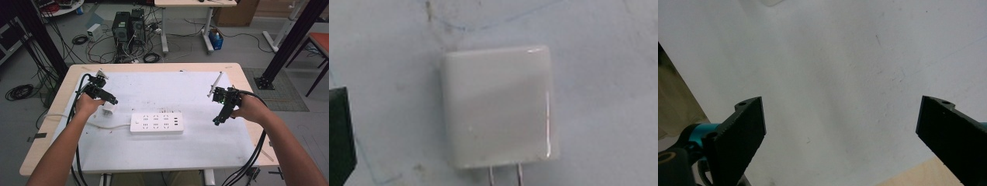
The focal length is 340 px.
The depth at the small white plug adapter @ (x=497, y=104) is 14 centimeters.
Between the small white plug adapter @ (x=497, y=104) and the surface at (x=419, y=29), the distance is 6 centimeters.
Judging by eye, the surface at (x=419, y=29) is 17 centimeters from the camera.
The distance between the lens and the surface at (x=460, y=182) is 17 centimeters.
The surface at (x=557, y=104) lies at roughly 17 centimeters from the camera.
